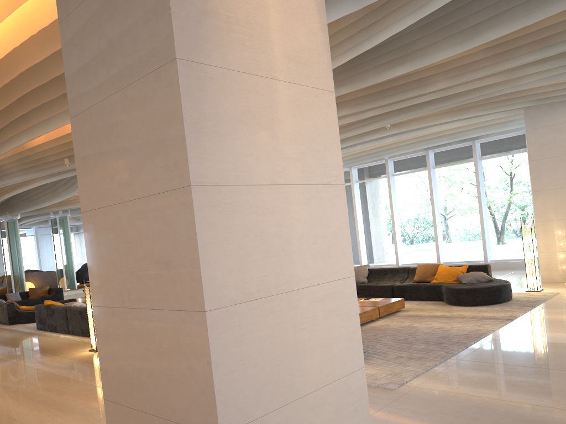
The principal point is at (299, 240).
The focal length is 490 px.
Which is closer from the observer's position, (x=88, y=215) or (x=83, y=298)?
(x=88, y=215)

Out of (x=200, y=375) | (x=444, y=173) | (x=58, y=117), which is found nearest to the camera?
(x=200, y=375)

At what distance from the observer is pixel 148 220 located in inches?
106

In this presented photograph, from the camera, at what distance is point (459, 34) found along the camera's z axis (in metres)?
5.70

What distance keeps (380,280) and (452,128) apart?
4699 millimetres

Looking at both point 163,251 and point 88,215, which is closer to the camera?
point 163,251

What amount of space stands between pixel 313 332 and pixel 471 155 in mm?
11849

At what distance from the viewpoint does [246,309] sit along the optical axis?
2605mm

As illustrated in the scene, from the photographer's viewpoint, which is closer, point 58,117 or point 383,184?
point 58,117

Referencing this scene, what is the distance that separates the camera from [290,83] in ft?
9.80

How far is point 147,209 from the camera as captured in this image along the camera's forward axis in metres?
2.69

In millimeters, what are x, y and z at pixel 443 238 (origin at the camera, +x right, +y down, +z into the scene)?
(4167, -43, 14279)

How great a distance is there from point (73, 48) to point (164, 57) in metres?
1.05

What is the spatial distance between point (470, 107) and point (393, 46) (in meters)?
4.17

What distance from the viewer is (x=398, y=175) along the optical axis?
15088mm

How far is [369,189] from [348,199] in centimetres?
91

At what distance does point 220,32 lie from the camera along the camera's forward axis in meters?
2.61

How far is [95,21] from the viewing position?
2.89 m

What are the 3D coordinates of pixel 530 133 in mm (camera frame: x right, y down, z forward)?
(4669, -2159, 9935)

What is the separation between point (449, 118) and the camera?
1001 cm

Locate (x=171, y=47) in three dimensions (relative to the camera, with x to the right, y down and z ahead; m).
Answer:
(-0.63, -0.95, 2.41)

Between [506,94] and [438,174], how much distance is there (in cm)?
497

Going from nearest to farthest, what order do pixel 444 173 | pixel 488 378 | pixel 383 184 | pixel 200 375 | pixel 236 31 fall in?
pixel 200 375 < pixel 236 31 < pixel 488 378 < pixel 444 173 < pixel 383 184
